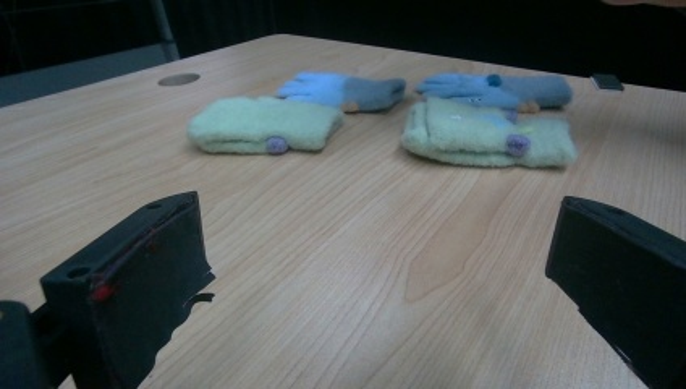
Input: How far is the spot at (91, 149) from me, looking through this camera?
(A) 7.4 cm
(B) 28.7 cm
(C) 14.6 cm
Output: (B) 28.7 cm
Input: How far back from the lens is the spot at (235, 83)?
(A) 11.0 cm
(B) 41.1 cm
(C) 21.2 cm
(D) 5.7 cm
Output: (B) 41.1 cm
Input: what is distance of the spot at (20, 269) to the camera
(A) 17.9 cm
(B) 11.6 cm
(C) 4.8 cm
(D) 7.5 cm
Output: (A) 17.9 cm
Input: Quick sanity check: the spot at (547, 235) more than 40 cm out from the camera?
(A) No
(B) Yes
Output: (A) No
